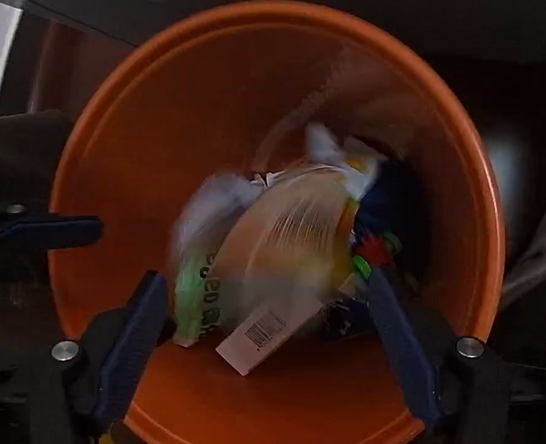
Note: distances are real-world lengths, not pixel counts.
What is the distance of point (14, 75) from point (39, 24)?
11.2 cm

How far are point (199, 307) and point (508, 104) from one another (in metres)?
0.35

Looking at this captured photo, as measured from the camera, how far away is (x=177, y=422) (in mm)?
199

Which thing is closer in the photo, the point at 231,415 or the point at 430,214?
the point at 231,415

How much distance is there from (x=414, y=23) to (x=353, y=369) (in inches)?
11.01

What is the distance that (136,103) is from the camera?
0.20 m

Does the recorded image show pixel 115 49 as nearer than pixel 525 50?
No

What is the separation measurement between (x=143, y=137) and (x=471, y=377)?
0.22 metres

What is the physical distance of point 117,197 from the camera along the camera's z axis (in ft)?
0.80

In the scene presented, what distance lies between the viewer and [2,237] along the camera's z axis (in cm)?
13.5

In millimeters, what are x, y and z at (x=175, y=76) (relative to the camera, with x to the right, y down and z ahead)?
(-56, -82, 199)

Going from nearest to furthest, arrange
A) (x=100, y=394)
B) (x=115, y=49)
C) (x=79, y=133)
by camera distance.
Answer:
1. (x=100, y=394)
2. (x=79, y=133)
3. (x=115, y=49)

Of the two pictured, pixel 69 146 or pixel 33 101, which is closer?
pixel 69 146

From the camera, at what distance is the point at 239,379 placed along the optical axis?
0.877 feet

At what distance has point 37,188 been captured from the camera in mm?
342

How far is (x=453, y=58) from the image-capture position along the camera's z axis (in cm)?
34.0

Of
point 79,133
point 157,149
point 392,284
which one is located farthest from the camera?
point 157,149

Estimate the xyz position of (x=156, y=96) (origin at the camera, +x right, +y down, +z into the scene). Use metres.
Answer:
(-0.069, -0.073, 0.208)

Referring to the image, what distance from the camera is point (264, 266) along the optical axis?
0.851 ft

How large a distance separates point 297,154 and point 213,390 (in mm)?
230

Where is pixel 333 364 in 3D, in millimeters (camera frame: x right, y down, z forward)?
(45, 108, 268)

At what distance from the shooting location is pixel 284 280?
0.848 ft

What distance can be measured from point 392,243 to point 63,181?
24.1cm
